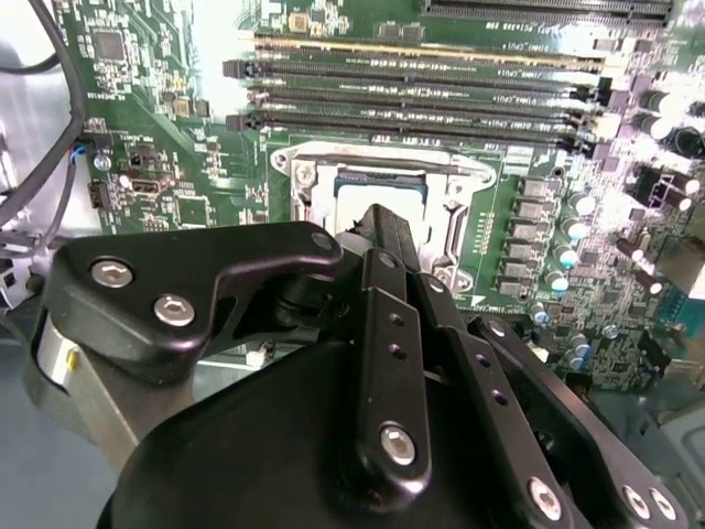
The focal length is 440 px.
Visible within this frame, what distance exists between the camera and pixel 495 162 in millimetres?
197

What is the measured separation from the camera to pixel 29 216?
0.803 feet

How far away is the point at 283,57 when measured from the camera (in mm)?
182

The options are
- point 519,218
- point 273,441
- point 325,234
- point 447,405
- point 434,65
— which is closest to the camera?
point 273,441

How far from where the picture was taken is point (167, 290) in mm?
77

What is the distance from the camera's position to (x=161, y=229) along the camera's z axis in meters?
0.23

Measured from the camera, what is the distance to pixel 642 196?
19.5 cm

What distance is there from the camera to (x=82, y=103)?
18.9cm

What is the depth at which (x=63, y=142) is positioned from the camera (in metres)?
0.18

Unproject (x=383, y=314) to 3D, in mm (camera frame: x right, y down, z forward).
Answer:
(7, 12, 94)

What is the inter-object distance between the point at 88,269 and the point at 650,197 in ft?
0.70

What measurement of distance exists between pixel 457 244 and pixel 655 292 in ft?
0.35

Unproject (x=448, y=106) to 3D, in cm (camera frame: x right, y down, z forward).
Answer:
(4.2, -6.6, 18.6)

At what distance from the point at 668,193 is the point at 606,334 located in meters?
0.08

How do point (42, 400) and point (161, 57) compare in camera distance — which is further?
point (161, 57)

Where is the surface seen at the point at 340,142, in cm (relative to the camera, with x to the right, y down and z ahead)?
(-0.5, -5.3, 19.8)

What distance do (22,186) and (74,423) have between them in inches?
5.23

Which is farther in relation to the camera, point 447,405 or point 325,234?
point 325,234

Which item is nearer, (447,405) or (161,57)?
(447,405)

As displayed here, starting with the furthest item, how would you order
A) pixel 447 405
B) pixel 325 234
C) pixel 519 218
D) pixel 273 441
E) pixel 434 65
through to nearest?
pixel 519 218, pixel 434 65, pixel 325 234, pixel 447 405, pixel 273 441

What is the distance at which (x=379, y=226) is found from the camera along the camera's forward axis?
0.488 ft

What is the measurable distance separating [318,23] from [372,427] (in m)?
0.17

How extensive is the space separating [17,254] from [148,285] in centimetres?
23.7
